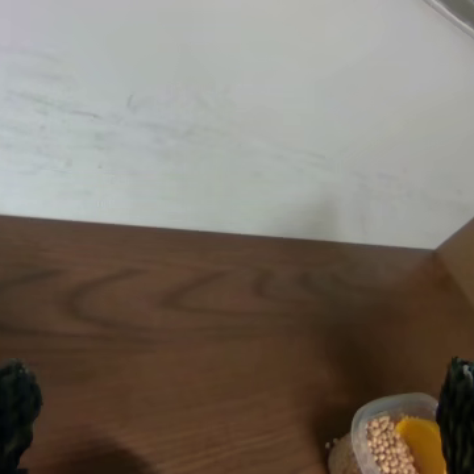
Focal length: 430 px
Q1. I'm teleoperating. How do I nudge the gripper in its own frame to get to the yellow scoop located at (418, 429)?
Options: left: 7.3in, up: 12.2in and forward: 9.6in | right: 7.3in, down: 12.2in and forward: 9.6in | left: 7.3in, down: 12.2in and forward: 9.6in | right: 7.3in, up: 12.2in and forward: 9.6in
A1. right: 7.3in, down: 12.2in and forward: 9.6in

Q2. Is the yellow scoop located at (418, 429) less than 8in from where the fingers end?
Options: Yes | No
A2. No

